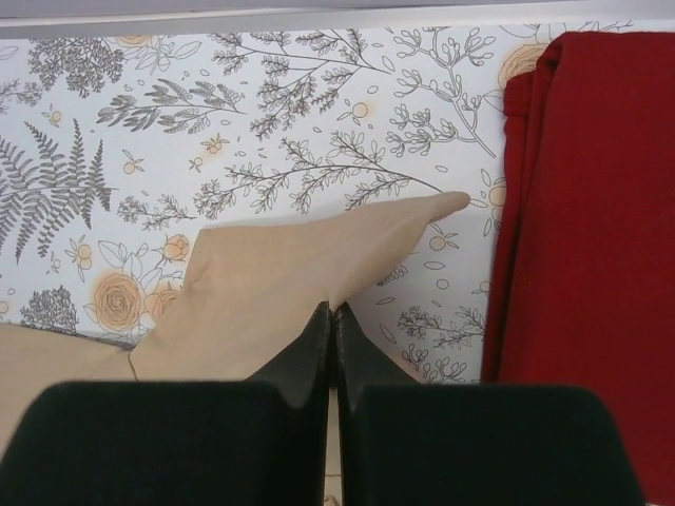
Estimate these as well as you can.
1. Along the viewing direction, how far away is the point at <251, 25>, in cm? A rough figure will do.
about 26 cm
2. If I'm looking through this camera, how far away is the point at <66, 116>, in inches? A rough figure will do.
about 11 in
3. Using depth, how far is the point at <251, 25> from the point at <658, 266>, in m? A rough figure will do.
about 0.26 m
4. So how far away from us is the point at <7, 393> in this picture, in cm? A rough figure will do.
about 29 cm
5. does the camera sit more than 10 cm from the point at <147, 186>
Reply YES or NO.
YES
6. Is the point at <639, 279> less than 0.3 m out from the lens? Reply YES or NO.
YES
